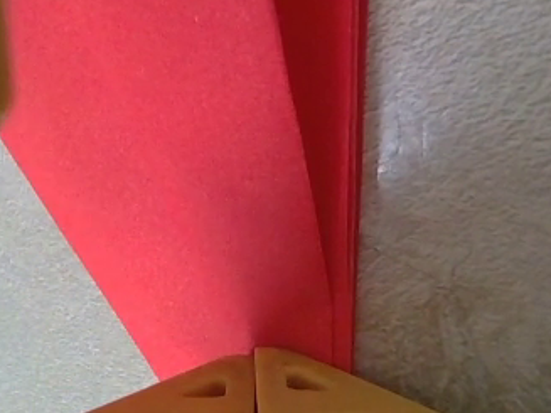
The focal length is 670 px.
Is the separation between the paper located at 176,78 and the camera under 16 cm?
yes
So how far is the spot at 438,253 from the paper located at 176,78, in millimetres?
36 mm
